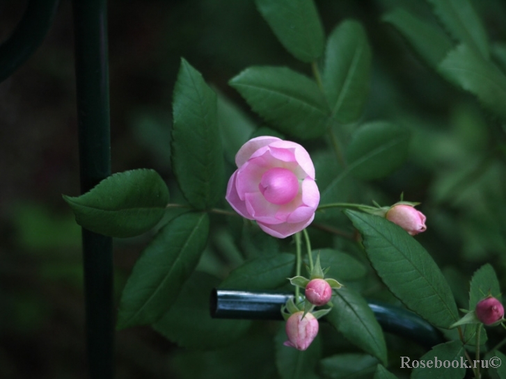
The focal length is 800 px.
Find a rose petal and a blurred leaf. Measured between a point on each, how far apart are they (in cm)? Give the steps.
Rose petal: pixel (253, 148), depth ≈ 40.4 cm
Blurred leaf: pixel (196, 140), depth ≈ 41.8 cm
Gap across the image ≈ 3.0 cm
Depth gap = 41.8 − 40.4 = 1.4 cm
Total distance = √(gap across the image² + depth gap²) = √(3.0² + 1.4²) = 3.3 cm
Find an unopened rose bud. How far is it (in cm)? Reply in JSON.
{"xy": [407, 218], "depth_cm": 40.8}
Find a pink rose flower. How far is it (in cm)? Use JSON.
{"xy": [274, 186], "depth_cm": 40.7}
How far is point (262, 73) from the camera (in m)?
0.46
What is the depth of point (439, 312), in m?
0.40
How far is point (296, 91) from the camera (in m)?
0.47
